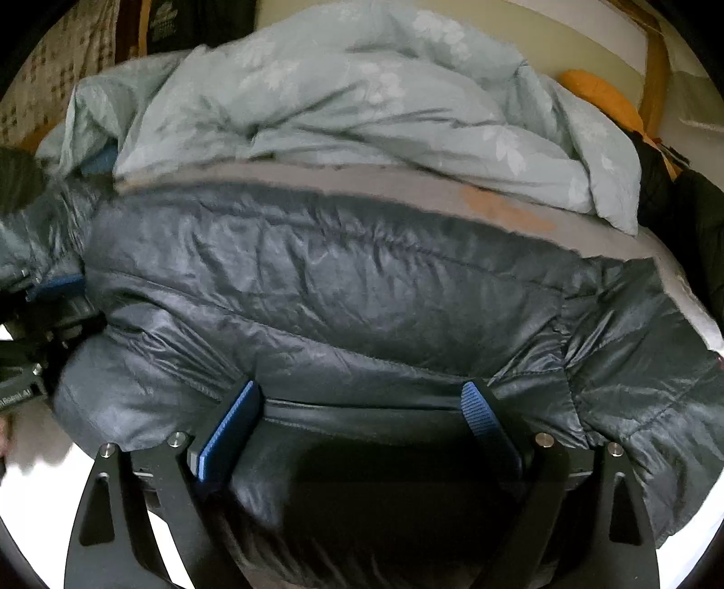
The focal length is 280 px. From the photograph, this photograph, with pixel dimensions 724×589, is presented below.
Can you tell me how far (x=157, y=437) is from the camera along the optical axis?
0.086 meters

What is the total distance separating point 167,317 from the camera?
0.387 feet

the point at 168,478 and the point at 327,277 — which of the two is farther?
the point at 327,277

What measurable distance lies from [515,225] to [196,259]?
305 mm

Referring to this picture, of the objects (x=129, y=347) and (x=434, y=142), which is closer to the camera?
(x=129, y=347)

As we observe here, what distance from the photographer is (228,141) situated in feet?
1.202

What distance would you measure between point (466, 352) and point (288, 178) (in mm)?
314

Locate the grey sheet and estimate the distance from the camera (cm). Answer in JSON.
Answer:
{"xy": [453, 195], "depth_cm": 30.3}

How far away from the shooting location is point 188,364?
10.9cm

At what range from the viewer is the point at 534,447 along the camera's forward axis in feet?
0.209

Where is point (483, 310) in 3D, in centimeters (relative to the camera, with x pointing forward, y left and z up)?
(12.4, -5.9, -0.3)

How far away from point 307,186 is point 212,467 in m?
0.313

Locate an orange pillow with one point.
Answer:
(602, 95)

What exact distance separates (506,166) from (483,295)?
28.2 cm

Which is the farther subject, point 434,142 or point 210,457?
point 434,142

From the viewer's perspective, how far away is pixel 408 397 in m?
0.109

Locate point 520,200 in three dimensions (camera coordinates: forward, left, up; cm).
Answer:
(32.4, -22.2, 14.5)

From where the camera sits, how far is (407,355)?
0.394 ft

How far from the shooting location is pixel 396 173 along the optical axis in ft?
1.111
